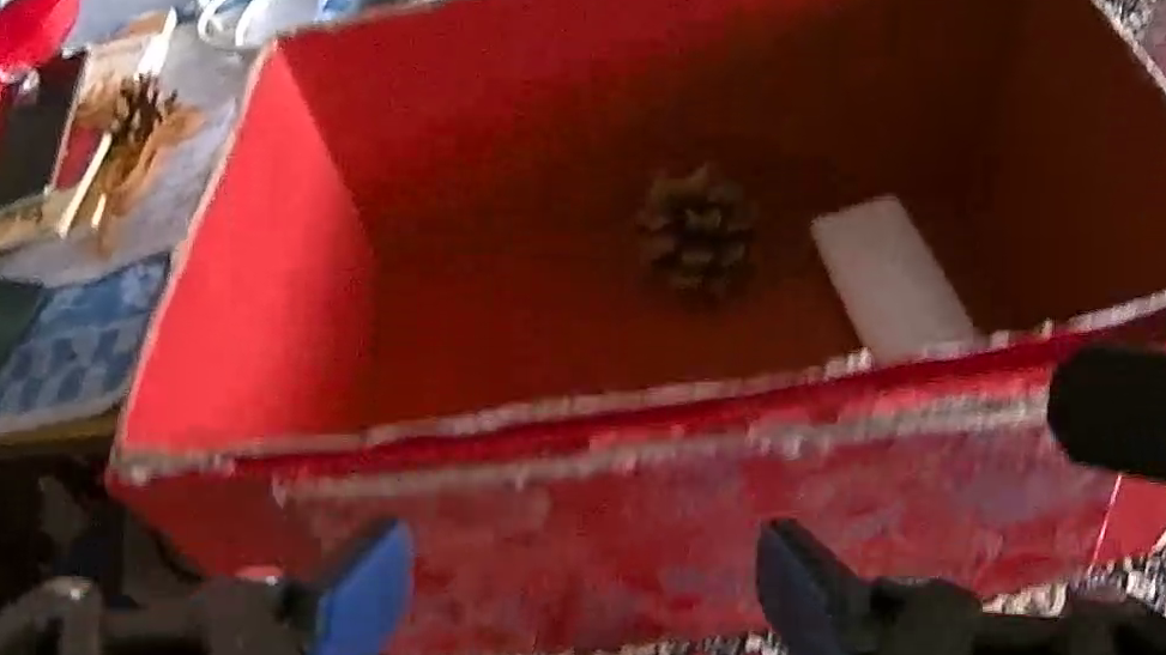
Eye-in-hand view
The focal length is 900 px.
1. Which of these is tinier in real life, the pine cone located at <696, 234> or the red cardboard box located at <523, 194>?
the pine cone
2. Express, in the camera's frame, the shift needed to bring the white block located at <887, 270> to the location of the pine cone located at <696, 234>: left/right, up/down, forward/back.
left by 2.9 in / up by 0.5 in / forward by 0.2 in
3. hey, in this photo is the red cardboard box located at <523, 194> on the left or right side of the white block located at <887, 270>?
left
